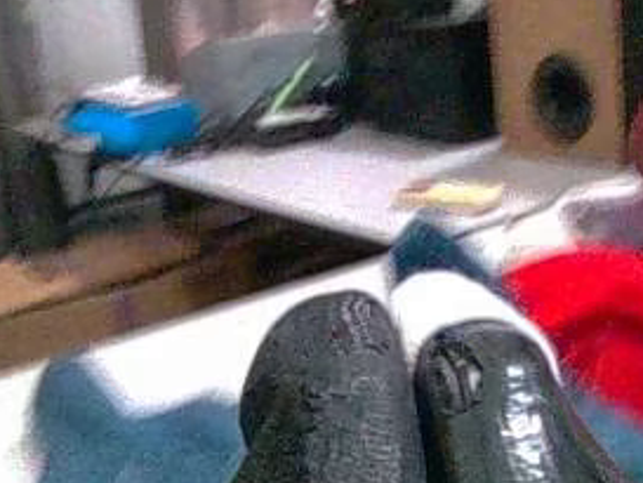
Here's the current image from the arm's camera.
**Is the gap between the camera and the point at (493, 467) smaller than 3 cm? Return JSON.**
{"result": false}

**From the camera, how far is the point at (413, 429)? I need it in centimeters. Return JSON.**
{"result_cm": 7.4}

**How far does the point at (309, 361) lie from the point of view of this shot? I need it in centimeters. Return JSON.**
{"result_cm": 8.0}

**Can you tell how far the point at (262, 373) is from the camera? I need it in centimeters. Return JSON.**
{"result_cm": 8.3}

